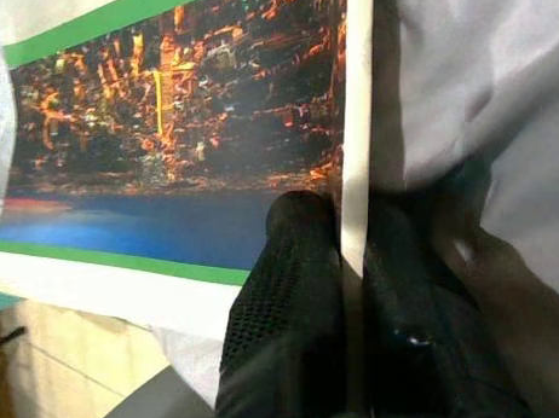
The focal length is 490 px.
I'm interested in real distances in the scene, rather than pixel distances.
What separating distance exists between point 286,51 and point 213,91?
2.4cm

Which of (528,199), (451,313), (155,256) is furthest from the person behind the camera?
(155,256)

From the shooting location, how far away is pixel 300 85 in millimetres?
104

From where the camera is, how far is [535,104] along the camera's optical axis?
0.258ft

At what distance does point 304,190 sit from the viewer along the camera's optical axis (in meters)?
0.105

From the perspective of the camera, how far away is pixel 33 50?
7.13 inches

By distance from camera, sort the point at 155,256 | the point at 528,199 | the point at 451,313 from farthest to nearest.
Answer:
the point at 155,256 > the point at 528,199 > the point at 451,313

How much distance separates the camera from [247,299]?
2.79 inches

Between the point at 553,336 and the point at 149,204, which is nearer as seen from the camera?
the point at 553,336

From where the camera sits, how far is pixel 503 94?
0.266ft

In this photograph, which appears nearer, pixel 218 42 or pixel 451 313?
pixel 451 313

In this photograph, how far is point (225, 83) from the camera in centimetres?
11.8

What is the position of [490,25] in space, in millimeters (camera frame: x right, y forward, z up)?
(36, 80, 32)

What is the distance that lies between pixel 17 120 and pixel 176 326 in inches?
4.74

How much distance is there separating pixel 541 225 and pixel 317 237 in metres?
0.042

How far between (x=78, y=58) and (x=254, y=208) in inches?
3.50

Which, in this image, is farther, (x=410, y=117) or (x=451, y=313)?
(x=410, y=117)

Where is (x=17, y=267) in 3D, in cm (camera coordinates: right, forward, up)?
(-9.8, 19.1, -2.2)

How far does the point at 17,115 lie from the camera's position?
199 mm

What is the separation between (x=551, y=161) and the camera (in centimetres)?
8.1

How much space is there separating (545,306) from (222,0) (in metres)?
0.096

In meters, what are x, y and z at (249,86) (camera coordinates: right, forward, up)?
(-0.007, 0.113, 0.029)

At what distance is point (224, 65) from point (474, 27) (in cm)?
5.9
